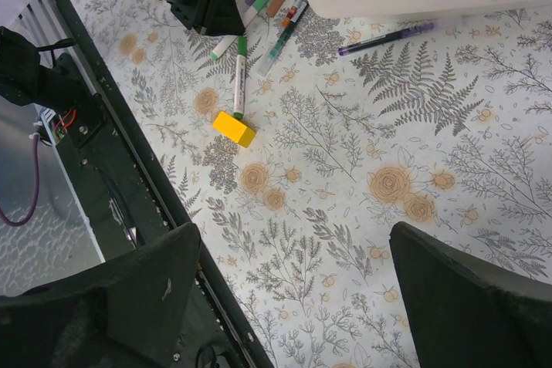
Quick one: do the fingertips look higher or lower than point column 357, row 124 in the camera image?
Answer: Lower.
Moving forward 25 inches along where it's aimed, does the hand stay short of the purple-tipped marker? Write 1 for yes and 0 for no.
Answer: 0
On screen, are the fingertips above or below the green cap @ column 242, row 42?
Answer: Below.
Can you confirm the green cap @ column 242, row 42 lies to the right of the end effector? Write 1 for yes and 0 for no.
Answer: 0
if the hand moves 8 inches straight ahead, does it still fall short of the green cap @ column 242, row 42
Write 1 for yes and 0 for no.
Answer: 1
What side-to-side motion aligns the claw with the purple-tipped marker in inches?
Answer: Right: 5.4 inches.
